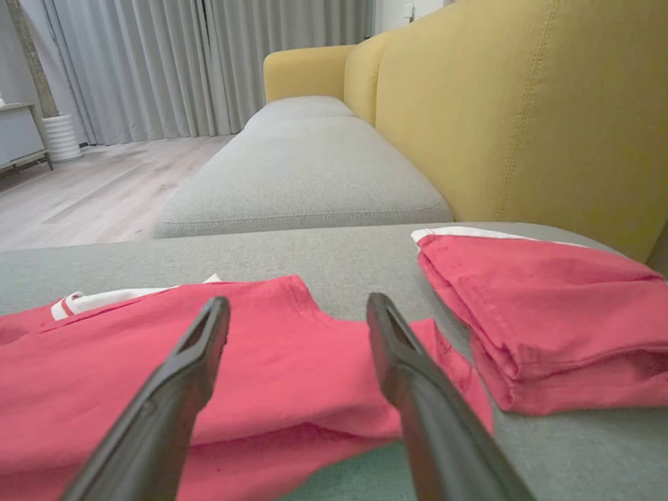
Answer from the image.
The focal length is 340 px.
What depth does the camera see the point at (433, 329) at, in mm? 214 millimeters.
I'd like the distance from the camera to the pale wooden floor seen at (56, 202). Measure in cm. 176.3 centimeters.
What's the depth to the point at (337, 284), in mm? 297 millimeters.
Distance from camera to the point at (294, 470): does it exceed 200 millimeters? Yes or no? No.
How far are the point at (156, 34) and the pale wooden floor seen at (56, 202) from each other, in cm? 217.3 centimeters.
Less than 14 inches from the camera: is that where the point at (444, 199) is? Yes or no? No.
